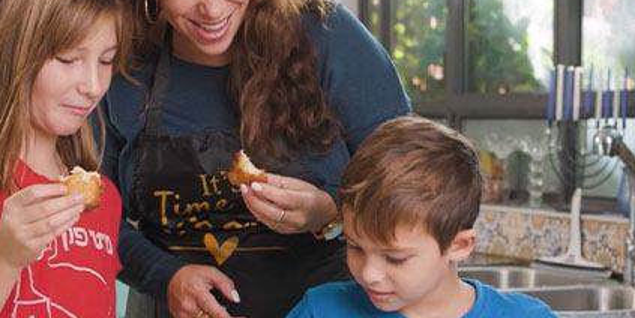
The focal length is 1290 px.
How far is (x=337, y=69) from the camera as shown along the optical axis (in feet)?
6.23

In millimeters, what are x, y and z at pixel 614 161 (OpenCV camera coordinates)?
(800, 6, 3525)

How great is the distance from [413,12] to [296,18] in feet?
8.15

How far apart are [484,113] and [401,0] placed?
2.21ft

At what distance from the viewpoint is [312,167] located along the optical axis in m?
1.91

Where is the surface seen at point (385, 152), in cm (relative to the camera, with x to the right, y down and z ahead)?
(8, -1, 162)

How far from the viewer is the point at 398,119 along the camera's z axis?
5.66 ft

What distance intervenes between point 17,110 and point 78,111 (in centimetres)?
7

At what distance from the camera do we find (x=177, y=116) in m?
1.93

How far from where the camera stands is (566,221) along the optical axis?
3.37 meters

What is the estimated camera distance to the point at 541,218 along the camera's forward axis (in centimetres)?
346

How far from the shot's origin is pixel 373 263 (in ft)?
5.25

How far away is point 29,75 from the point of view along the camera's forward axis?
153 centimetres

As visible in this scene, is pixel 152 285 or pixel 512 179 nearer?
pixel 152 285

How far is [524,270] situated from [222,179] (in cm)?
160

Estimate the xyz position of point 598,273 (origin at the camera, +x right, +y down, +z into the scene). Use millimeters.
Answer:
(686, 281, 3202)

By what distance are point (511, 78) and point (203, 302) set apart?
2.33 m

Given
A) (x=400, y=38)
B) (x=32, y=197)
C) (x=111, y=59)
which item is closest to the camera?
(x=32, y=197)

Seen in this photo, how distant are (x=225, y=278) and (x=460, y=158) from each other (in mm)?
368

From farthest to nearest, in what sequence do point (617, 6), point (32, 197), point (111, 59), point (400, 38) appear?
1. point (400, 38)
2. point (617, 6)
3. point (111, 59)
4. point (32, 197)

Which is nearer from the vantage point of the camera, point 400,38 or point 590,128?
point 590,128

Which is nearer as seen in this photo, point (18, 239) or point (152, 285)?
point (18, 239)

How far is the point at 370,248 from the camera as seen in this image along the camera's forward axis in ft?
5.25
